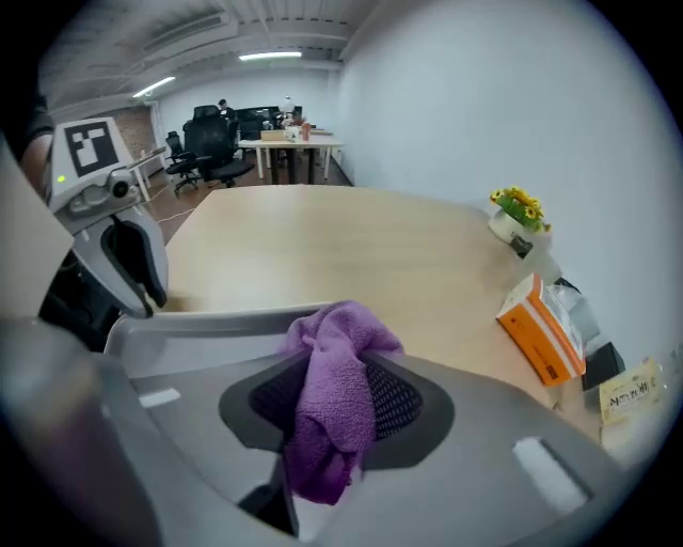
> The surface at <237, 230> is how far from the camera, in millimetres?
234 millimetres
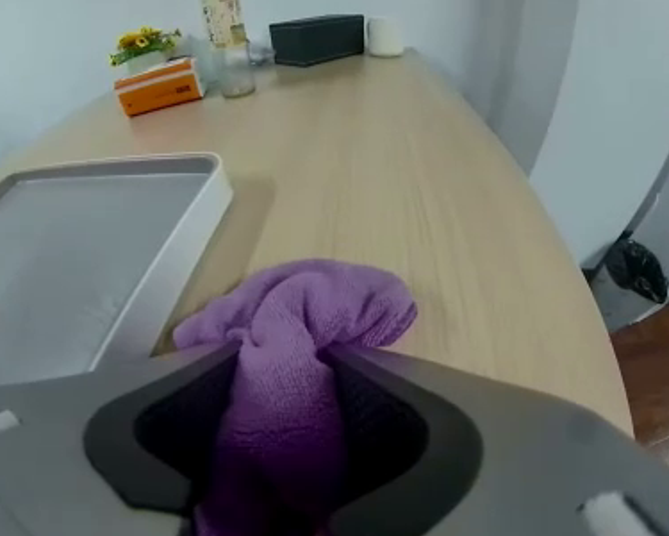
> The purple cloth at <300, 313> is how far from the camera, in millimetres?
110 millimetres
